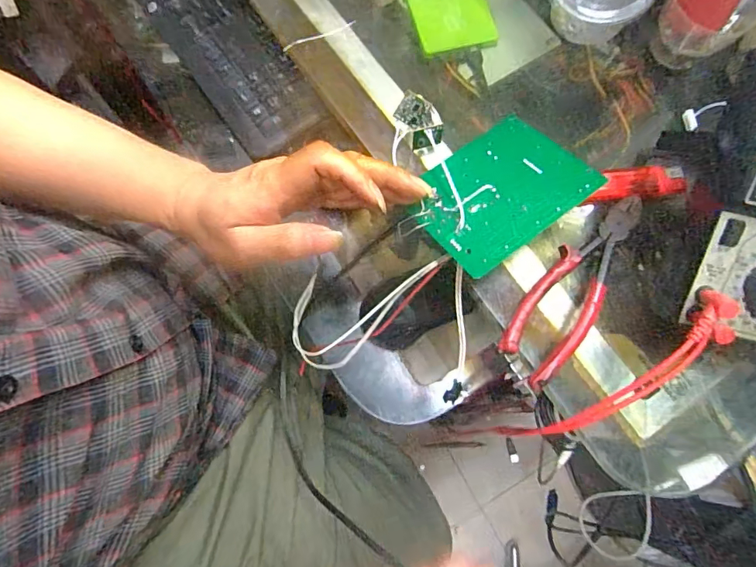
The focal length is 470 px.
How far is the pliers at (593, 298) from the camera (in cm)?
31.5
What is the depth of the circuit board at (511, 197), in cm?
32.3
